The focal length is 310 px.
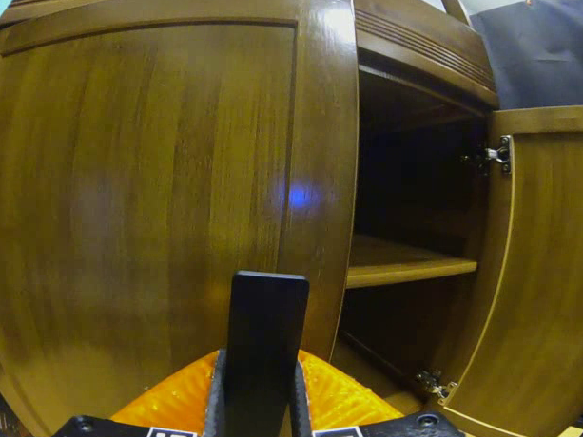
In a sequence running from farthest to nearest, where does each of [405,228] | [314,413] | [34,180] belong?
[405,228] → [34,180] → [314,413]

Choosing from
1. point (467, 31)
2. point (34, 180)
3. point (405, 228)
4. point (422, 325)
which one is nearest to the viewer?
point (34, 180)

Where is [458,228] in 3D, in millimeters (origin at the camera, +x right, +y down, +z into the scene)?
(219, 14, 355)

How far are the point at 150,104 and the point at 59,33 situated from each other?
104 millimetres

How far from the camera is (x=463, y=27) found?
0.267 m

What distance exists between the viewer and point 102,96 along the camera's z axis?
0.134 metres

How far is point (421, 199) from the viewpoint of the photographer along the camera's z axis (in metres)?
0.426

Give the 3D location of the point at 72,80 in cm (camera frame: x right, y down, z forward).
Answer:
(-12.7, -9.5, 12.8)

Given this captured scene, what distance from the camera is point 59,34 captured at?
0.387ft

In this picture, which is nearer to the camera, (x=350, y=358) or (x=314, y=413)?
(x=314, y=413)

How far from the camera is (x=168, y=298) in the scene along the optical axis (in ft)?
0.485

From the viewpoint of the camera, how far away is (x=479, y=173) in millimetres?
322

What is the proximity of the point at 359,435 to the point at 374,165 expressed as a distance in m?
0.530

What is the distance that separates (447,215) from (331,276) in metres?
0.289

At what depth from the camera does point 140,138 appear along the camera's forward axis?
141 millimetres

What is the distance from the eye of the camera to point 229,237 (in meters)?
0.152

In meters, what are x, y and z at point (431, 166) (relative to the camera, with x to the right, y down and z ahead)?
(0.206, -0.085, 0.407)

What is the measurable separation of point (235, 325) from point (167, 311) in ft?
0.145

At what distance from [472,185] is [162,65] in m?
0.361

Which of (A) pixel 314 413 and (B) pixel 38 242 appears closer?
(A) pixel 314 413

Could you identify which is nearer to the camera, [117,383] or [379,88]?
[117,383]

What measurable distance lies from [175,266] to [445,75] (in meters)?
0.316

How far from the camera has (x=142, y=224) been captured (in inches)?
5.66
